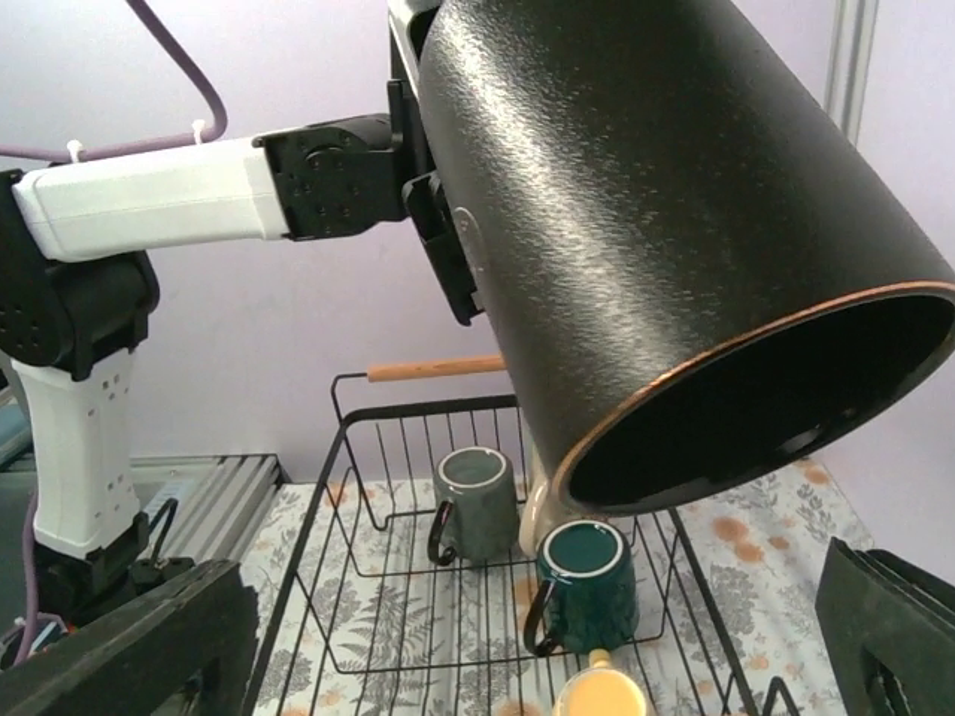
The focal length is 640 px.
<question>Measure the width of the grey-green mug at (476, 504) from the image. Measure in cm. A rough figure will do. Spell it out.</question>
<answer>eight centimetres</answer>
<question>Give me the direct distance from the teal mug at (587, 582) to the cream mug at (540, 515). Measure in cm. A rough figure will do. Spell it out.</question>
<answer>eleven centimetres</answer>
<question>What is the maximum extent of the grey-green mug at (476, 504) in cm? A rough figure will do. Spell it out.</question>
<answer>twelve centimetres</answer>
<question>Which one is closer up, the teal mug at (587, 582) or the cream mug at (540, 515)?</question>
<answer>the teal mug</answer>
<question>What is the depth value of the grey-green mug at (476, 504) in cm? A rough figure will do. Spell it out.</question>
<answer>sixty-five centimetres</answer>
